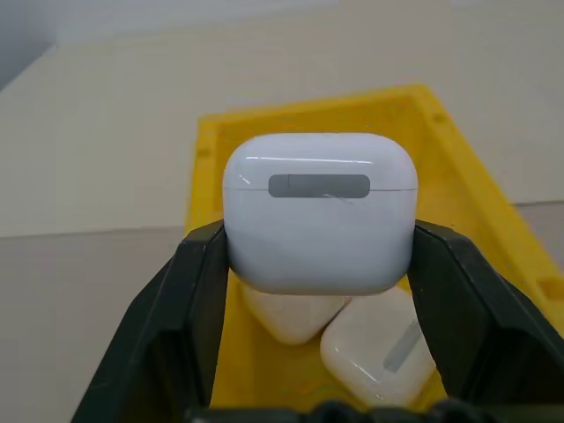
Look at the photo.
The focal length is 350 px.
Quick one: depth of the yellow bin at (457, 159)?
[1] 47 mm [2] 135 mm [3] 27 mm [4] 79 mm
2
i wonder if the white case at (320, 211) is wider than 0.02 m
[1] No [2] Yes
2
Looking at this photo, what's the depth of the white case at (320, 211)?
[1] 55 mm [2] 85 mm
2
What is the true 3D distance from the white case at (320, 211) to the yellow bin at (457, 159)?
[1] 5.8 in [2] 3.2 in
2
